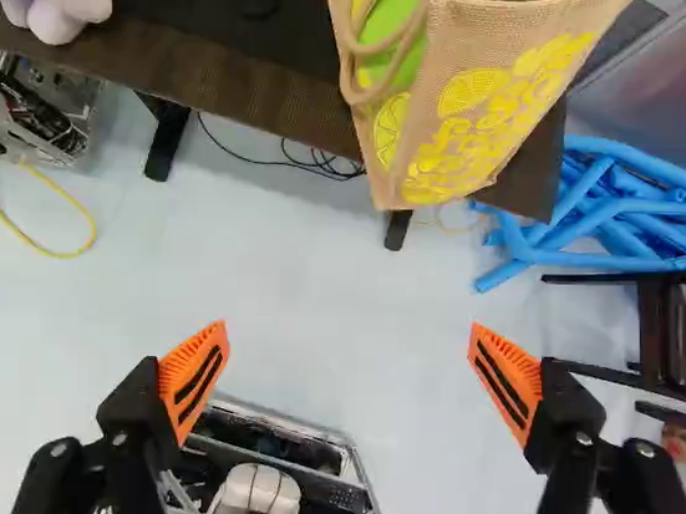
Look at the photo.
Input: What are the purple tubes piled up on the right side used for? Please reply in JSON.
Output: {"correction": "The tubes on the right are blue, not purple.", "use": "Their purpose can't be told from the photo."}
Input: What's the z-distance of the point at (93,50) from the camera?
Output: 45.7cm
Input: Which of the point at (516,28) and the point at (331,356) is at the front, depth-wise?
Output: The point at (516,28)
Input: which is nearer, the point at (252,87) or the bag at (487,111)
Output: The bag
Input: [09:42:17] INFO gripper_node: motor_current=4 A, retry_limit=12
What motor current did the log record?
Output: 4 A
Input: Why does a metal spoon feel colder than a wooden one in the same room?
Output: Metal conducts heat away from your hand faster than wood does.
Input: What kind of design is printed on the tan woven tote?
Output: Yellow citrus slices and lettering
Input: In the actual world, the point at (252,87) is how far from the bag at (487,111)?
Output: 37.2cm
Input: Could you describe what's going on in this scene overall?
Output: Two orange-tipped gripper fingers reach in over a pale, mostly clear surface. Around the edges are a tan bag with yellow printing on a dark surface, a heap of blue tubes, a loop of yellow cable and some metal-cased equipment. Thin black wires also trail near the dark surface at the top.
